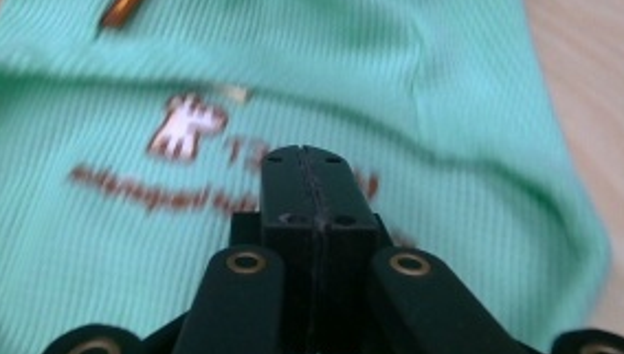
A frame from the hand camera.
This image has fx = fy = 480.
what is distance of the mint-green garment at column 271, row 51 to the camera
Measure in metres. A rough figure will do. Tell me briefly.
Estimated at 0.13 m.
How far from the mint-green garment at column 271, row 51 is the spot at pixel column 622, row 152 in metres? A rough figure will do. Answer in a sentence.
The distance is about 0.11 m.
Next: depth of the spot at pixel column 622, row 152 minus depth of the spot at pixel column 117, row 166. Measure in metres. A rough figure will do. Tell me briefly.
Estimated 0.04 m.
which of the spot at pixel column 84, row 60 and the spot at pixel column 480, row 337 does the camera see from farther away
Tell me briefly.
The spot at pixel column 84, row 60.
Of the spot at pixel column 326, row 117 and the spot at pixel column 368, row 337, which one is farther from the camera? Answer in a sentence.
I think the spot at pixel column 326, row 117.
